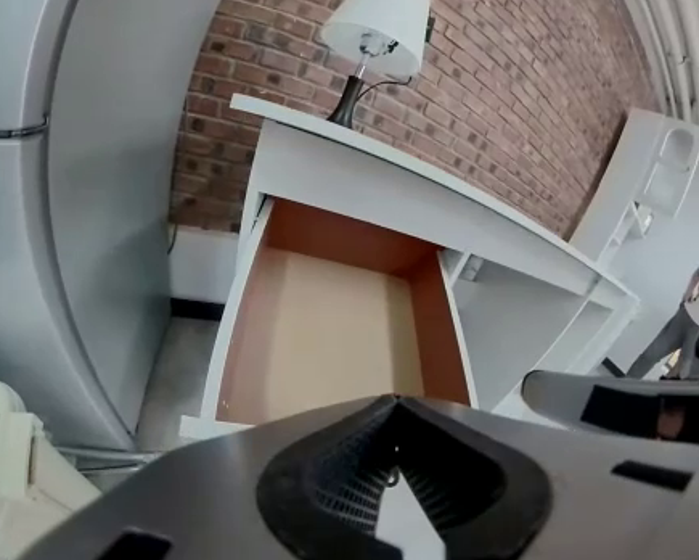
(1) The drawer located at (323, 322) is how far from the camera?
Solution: Roughly 0.371 meters.
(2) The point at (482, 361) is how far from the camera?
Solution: Roughly 0.845 meters.
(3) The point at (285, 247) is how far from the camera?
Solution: Roughly 0.412 meters.
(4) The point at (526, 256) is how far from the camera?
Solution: Roughly 0.391 meters.
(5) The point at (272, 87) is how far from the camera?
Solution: Roughly 0.611 meters.
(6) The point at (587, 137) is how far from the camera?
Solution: Roughly 0.905 meters.
